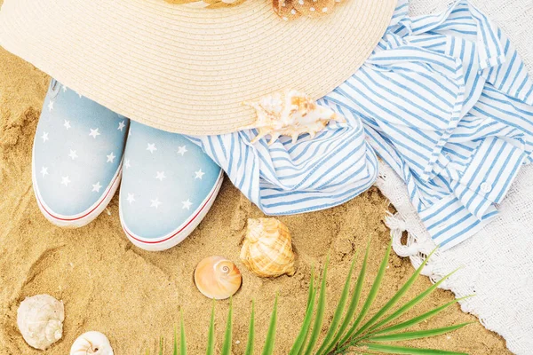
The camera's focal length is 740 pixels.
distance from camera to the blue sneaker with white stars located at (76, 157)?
Around 0.755 m
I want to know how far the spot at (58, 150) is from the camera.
Around 0.757 m
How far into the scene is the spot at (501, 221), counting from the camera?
Around 0.771 m
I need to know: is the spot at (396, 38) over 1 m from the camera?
No
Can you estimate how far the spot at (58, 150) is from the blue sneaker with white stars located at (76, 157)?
Around 0.021 m
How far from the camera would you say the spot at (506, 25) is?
Around 0.779 m
